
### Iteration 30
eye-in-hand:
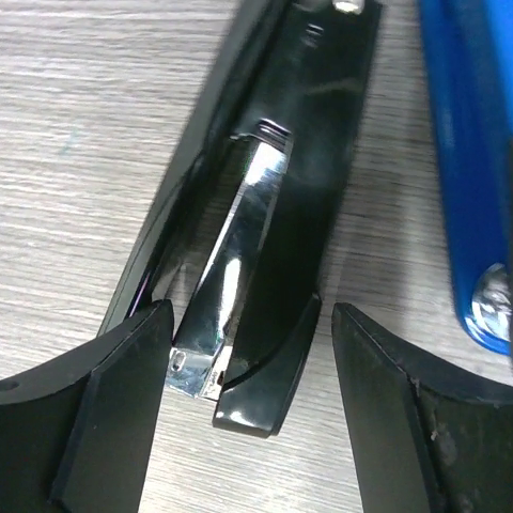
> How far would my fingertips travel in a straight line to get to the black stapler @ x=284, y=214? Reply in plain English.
It measures 4.0 centimeters.

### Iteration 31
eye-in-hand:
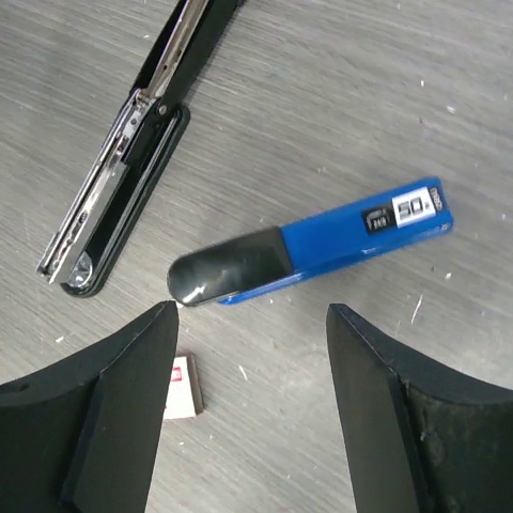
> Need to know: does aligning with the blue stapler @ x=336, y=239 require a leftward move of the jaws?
No.
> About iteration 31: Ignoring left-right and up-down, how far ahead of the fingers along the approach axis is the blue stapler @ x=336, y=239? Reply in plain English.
Roughly 5.6 centimeters ahead of the tips.
